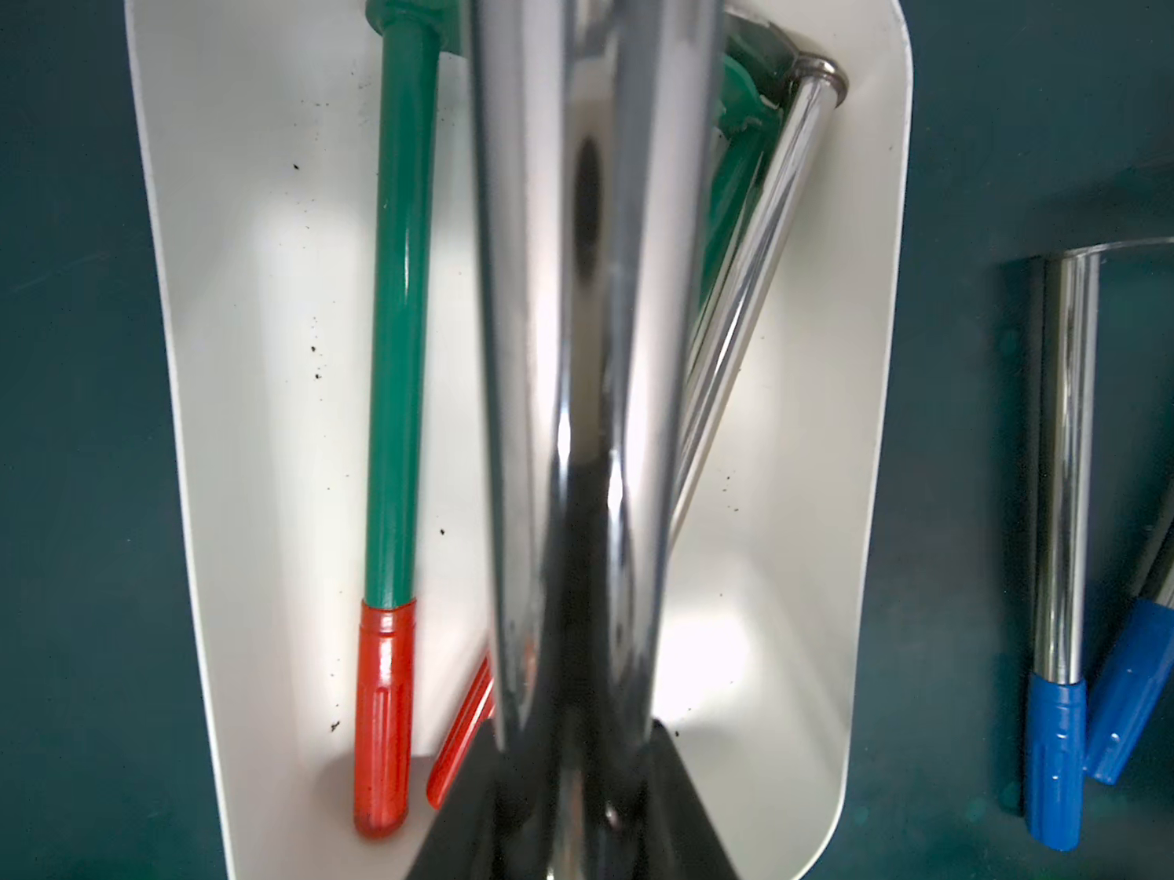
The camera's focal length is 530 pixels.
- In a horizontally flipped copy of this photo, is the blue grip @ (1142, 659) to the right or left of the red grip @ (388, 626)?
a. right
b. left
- b. left
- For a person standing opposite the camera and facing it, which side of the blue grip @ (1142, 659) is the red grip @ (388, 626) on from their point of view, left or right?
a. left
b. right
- b. right
